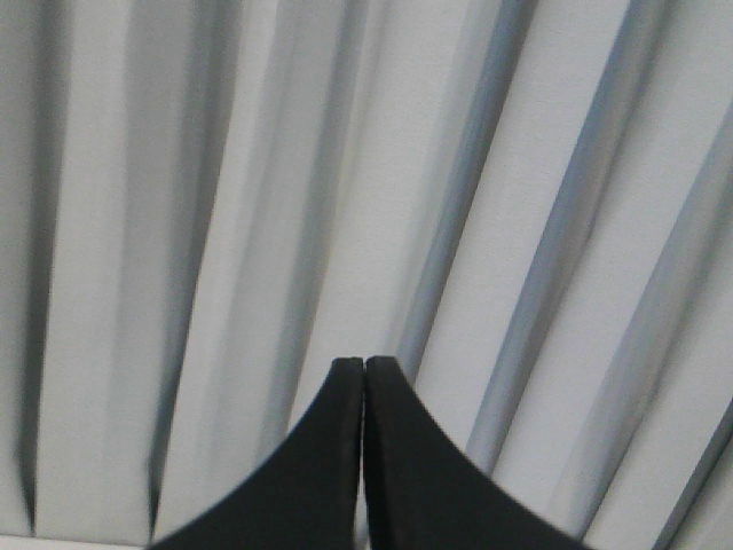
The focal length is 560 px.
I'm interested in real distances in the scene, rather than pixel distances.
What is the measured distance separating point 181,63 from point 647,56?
0.382 m

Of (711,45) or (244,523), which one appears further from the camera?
(711,45)

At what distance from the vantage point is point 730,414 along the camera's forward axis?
59.4 cm

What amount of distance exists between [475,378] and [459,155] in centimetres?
22.1

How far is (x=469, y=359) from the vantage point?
0.552m

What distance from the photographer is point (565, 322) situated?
21.60 inches

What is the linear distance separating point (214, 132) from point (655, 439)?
1.797 feet

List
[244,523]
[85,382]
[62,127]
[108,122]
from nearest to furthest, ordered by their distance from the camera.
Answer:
1. [244,523]
2. [108,122]
3. [62,127]
4. [85,382]

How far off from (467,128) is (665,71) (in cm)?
16.5

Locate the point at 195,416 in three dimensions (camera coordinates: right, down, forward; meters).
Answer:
(-0.162, 0.150, 0.550)

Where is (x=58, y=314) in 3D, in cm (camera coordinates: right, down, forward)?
(-26.9, 4.7, 50.4)

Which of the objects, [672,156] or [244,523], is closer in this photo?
[244,523]

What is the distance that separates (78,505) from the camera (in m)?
0.599

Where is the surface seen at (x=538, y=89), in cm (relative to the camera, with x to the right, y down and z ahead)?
(14.1, -13.7, 45.5)

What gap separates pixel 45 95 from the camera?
468mm

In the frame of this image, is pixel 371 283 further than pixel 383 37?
Yes

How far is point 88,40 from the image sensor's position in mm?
420

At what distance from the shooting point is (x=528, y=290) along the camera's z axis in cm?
54.3

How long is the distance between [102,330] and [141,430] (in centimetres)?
12.6

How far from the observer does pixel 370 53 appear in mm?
463

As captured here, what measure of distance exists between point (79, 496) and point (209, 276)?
296mm

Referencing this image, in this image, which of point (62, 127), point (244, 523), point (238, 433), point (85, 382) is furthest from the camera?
point (238, 433)

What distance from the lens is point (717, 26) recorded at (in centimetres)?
44.6
